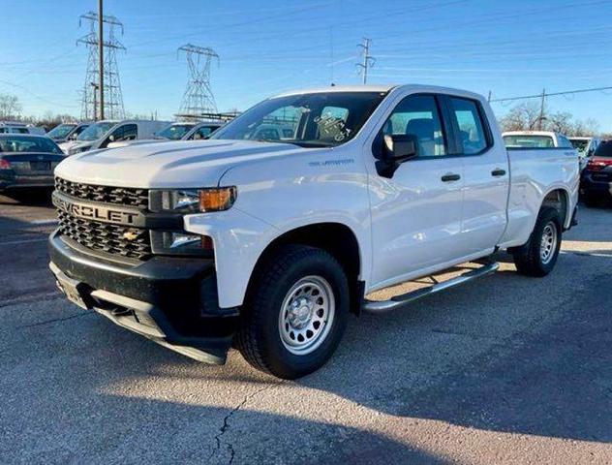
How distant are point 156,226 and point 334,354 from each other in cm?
178

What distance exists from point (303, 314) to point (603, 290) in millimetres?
4094

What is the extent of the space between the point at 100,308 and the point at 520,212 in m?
4.40

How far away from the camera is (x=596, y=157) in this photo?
14672mm

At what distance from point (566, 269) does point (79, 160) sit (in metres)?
6.03

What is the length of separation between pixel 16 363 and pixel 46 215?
7349mm

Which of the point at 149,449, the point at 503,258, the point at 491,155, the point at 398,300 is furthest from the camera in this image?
the point at 503,258

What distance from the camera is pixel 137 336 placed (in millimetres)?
4422

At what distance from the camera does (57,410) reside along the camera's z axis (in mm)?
3320

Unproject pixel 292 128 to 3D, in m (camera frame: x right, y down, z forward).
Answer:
(-0.11, -0.88, 4.71)

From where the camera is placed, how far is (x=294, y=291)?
3.70 metres

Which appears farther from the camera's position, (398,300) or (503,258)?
(503,258)

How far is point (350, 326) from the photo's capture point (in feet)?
15.9

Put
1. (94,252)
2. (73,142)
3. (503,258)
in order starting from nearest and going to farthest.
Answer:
(94,252) → (503,258) → (73,142)

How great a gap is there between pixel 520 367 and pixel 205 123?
14.0m

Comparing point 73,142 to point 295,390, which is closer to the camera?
point 295,390

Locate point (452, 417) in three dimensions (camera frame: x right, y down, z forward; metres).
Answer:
(0.89, 1.12, 3.39)

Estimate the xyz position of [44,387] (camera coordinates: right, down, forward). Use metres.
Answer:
(-1.68, 1.00, 3.58)

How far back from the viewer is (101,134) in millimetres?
18719

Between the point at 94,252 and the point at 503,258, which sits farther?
the point at 503,258

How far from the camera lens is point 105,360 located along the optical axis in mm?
3994

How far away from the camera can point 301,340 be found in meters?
3.89

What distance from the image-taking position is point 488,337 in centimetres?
470
